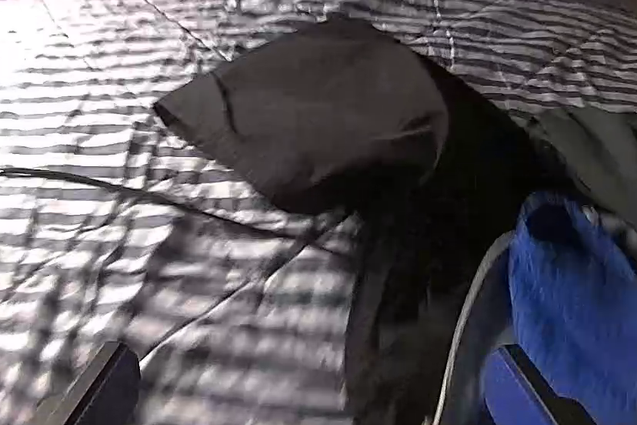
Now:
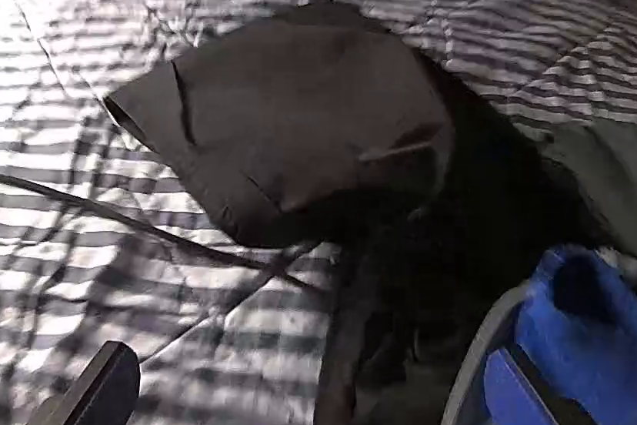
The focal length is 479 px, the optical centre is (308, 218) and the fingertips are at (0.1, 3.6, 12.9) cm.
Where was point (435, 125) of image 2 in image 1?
[435, 113]
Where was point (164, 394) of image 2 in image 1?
[213, 346]
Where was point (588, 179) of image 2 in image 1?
[569, 152]
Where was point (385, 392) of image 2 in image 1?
[402, 330]
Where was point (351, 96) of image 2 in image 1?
[366, 94]
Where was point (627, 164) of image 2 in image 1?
[601, 138]
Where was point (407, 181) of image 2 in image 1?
[412, 158]
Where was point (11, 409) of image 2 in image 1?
[72, 368]
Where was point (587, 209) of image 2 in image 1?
[570, 179]
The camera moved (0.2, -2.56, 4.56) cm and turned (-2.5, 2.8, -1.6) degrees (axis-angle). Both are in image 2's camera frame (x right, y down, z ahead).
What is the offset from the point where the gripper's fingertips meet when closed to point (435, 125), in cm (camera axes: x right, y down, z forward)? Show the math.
In image 1: (435, 113)
Lens distortion: too large to triangulate
Depth ~ 22.0 cm
Right of the camera ~ 6.0 cm
Down from the camera ~ -4.4 cm
Offset = (right, down, depth) - fingertips = (6.0, -4.4, 22.0) - (0.1, 3.6, 12.9) = (5.9, -8.0, 9.1) cm
Between the fingers? no
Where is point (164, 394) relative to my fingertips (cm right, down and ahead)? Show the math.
In image 1: (213, 346)
Lens distortion: too large to triangulate
Depth ~ 20.7 cm
Right of the camera ~ -6.8 cm
Down from the camera ~ 8.3 cm
Offset = (right, down, depth) - fingertips = (-6.8, 8.3, 20.7) - (0.1, 3.6, 12.9) = (-6.9, 4.7, 7.8) cm
Between the fingers? no
